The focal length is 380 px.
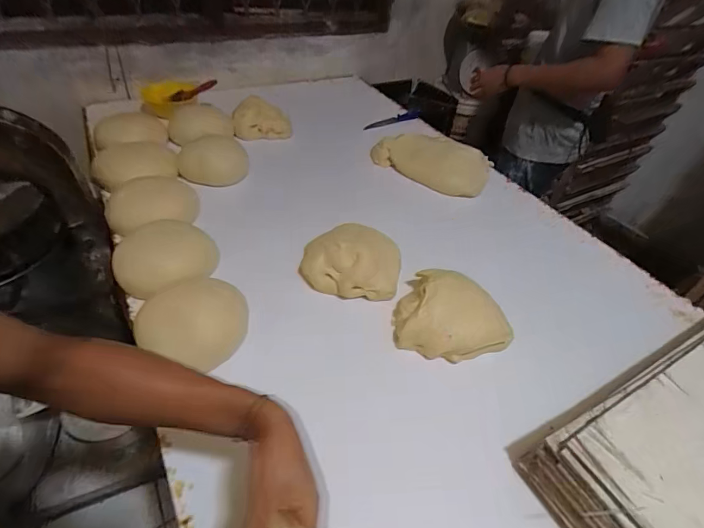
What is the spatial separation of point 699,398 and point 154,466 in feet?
4.356

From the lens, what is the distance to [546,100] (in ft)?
3.887

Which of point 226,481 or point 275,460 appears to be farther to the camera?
point 226,481

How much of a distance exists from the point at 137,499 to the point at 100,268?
737 millimetres

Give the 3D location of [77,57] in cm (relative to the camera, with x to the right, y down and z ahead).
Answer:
(-79.7, -60.0, 111.3)

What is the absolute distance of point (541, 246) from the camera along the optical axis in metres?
1.079

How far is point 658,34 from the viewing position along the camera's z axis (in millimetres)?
1650

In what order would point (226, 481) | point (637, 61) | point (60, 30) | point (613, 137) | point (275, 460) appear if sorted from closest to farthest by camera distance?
point (275, 460) → point (226, 481) → point (60, 30) → point (637, 61) → point (613, 137)

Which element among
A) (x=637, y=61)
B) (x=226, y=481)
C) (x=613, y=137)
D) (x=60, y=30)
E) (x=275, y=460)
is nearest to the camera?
(x=275, y=460)

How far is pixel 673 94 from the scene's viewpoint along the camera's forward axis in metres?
1.782

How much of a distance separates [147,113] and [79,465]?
105.9cm

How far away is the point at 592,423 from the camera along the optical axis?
47.6 centimetres

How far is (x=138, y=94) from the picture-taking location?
111.4 cm

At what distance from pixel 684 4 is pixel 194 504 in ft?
7.612

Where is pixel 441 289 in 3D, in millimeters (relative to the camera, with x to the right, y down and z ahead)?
(154, 45, 662)

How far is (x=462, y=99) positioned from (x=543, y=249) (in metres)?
0.787

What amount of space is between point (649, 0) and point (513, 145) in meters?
0.460

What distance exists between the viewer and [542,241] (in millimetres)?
1077

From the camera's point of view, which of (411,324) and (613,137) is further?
(613,137)

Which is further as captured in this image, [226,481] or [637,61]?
[637,61]

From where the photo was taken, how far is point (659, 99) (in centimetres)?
180.8

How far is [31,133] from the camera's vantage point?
0.687m

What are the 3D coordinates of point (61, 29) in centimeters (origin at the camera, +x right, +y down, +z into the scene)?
(-77.1, -62.2, 101.7)
